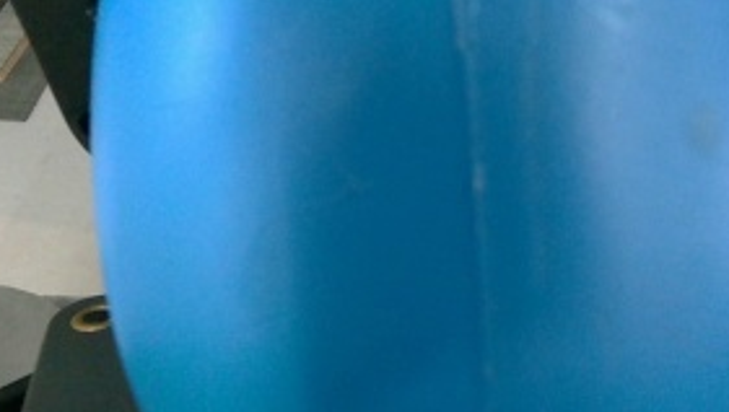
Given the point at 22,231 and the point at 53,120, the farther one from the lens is the point at 53,120.
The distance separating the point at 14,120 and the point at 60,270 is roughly 17.8 inches.
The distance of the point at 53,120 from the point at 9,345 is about 41.2 inches.
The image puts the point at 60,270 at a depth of 40.7 inches.
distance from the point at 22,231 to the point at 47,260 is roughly 3.9 inches
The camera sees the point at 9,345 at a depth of 14.5 inches.
